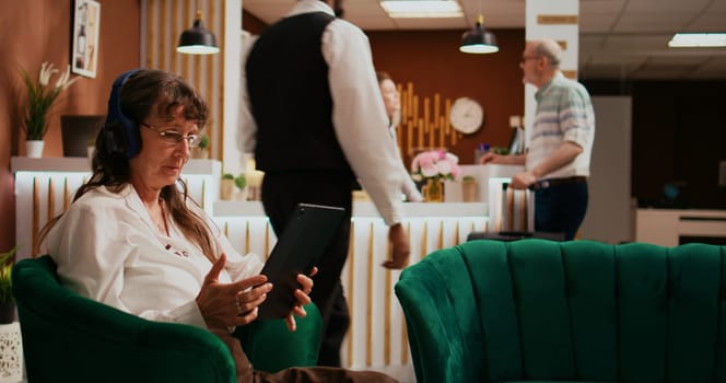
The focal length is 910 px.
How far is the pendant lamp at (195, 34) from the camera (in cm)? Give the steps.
Edges: (176, 48), (219, 48)
Real size ≈ 29.3 cm
Size in the image = 219 - 176 = 43 px
Depth = focal length · real size / size in the image = 910 · 29.3 / 43 = 620.1 cm
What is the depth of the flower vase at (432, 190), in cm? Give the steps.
Edges: (433, 178), (433, 202)
Real size ≈ 13.8 cm
Size in the image = 202 - 178 = 24 px
Depth = focal length · real size / size in the image = 910 · 13.8 / 24 = 523.2 cm
